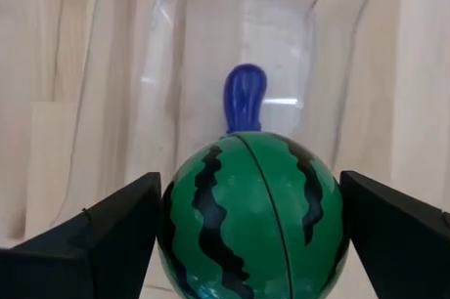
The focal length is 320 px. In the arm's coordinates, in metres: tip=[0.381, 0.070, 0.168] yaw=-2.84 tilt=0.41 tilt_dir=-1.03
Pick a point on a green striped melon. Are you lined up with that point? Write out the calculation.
Green striped melon: at (247, 216)
Spot straight below the gripper: (246, 183)
Gap right in the image ≈ 0.001 m
Gap up in the image ≈ -0.004 m
Image right, in the arm's axes = (cos(yaw), sin(yaw)) = (cos(-2.84), sin(-2.84)) = (-0.955, -0.297)
Image up, in the arm's axes = (-sin(yaw), cos(yaw)) = (0.297, -0.955)
Move = gap right · image right + gap up · image up = 0.001 · (-0.955, -0.297) + (-0.004) · (0.297, -0.955) = (-0.002, 0.004) m
Target = tip + move = (0.381, 0.070) + (-0.002, 0.004) = (0.379, 0.074) m
Length of the move = √((-0.002)² + 0.004²) = 0.004 m
Lined up (within 0.02 m)? 0.004 < 0.02, so yes
